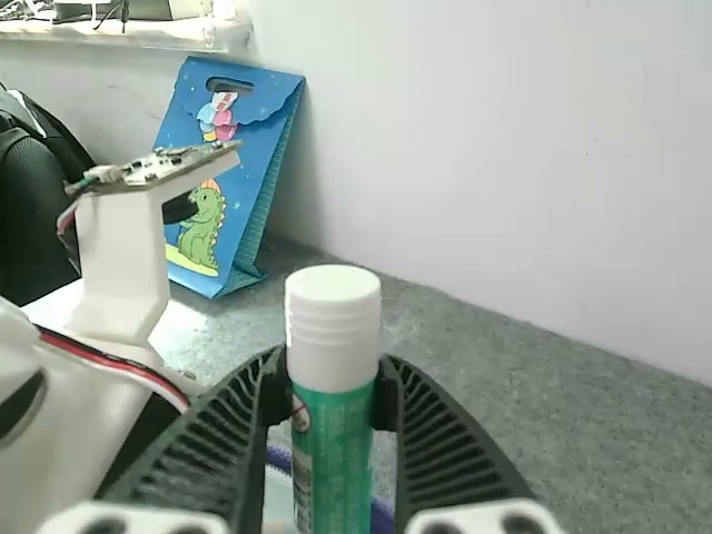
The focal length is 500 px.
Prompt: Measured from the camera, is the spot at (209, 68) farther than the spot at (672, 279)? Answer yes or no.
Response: yes

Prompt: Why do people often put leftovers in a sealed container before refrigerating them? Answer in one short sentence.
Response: It keeps the food fresh for longer and stops smells from spreading.

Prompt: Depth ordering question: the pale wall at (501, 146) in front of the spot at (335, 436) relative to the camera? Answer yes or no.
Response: no

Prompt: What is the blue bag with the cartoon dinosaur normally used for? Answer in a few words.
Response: Carrying or wrapping gifts

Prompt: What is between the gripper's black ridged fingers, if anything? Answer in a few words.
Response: A green tube with a white cap

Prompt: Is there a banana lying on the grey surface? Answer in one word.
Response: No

